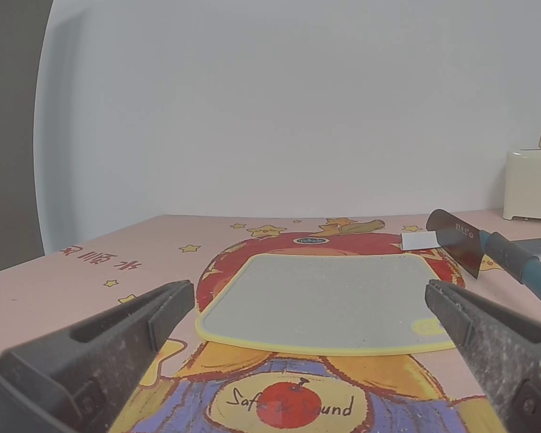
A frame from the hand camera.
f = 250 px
whether pixel 222,79 is farther from the viewer than the cutting board located at 321,289
(Y/N)
Y.
Which is further off, pixel 372,70 or pixel 346,282?
Pixel 372,70.
Pixel 484,305 or pixel 359,219, which one's closer?
Pixel 484,305.
What is the distance between the camera and pixel 457,169? No need to be exact.
About 511 mm.
